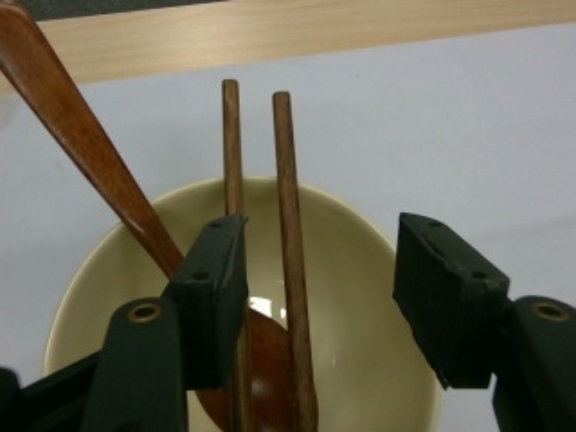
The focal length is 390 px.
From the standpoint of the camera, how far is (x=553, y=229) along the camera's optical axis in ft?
0.73

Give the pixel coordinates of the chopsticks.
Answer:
[287,207]

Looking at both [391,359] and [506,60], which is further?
[506,60]

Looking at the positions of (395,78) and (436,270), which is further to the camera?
(395,78)

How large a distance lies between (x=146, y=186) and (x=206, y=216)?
86 mm

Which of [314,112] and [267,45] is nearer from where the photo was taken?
[314,112]

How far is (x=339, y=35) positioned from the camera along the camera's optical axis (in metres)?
0.31

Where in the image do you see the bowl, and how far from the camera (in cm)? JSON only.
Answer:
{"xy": [359, 270], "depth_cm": 15.3}

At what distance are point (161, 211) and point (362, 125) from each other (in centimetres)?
15.5

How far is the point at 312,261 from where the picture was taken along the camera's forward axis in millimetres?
168

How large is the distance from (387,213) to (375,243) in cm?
8.6

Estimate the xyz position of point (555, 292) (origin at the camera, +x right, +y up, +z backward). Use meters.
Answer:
(0.143, -0.041, -0.207)

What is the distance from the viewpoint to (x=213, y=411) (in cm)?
13.6

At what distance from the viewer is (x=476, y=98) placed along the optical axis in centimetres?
26.7

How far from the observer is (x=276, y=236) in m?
0.17

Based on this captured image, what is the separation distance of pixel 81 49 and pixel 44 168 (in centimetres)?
12.0

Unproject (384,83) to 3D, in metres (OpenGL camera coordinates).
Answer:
(0.066, 0.091, -0.267)

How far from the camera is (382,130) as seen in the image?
249 mm

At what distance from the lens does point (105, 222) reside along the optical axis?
0.686ft
